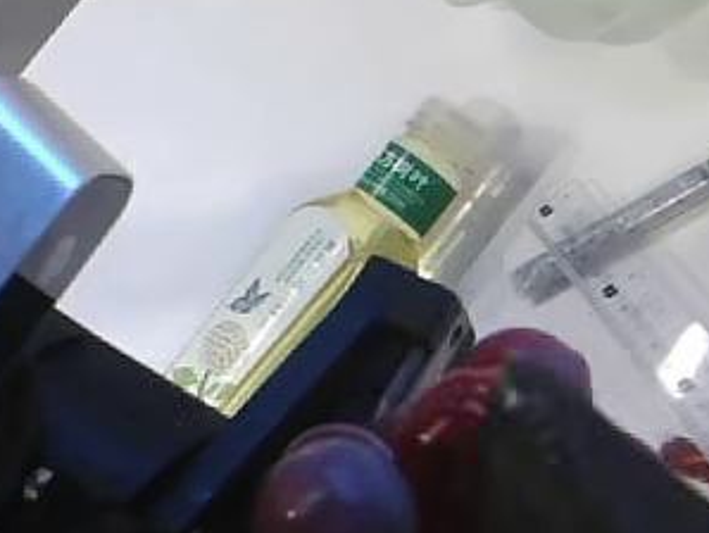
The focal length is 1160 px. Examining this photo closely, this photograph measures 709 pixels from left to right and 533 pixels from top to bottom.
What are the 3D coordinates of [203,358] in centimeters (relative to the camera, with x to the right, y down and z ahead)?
(-7.0, 4.2, 54.1)

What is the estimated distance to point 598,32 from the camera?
562 mm

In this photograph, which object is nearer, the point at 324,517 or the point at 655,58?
the point at 324,517

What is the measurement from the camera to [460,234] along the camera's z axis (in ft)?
1.90

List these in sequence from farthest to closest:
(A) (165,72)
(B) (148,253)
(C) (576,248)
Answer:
1. (A) (165,72)
2. (B) (148,253)
3. (C) (576,248)

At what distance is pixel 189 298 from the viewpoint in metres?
0.66

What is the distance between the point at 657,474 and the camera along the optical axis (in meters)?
0.10

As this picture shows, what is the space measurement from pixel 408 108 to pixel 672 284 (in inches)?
7.11

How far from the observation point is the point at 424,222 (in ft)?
1.84

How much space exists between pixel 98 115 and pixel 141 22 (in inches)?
2.87

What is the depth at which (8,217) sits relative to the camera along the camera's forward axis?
15.8 centimetres

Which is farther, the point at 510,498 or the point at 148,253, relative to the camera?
the point at 148,253

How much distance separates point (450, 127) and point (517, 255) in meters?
0.07

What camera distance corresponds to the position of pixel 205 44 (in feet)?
2.42

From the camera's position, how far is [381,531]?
4.83 inches

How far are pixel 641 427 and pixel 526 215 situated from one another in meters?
0.12

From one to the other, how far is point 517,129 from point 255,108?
174 millimetres

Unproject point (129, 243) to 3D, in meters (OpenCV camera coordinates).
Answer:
(-0.136, -0.013, 0.701)

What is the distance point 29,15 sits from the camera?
1196 millimetres

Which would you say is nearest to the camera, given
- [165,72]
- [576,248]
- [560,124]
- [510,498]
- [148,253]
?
[510,498]

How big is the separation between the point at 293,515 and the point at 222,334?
42.1 cm

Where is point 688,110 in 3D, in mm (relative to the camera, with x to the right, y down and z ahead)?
(150, -71, 546)

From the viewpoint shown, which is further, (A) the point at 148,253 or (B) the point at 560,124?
(A) the point at 148,253
